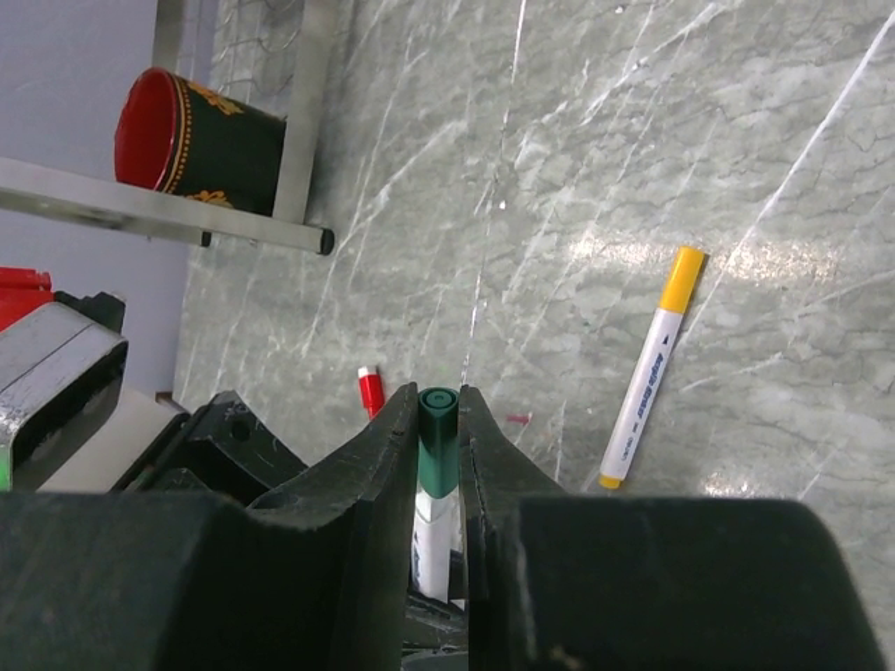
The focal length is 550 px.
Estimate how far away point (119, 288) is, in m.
0.68
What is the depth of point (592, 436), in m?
0.29
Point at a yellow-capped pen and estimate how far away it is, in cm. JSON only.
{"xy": [650, 366], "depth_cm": 26.0}
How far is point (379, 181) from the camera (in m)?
0.43
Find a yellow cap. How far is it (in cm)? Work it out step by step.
Pixel: (688, 262)
Edges: (671, 310), (693, 248)
Apparent size = sqrt((693 - 671)^2 + (310 - 248)^2) = 66 px
Physical size: about 3.0 cm
Depth = focal length * physical size / apparent size = 550 * 3.0 / 66 = 25.0 cm
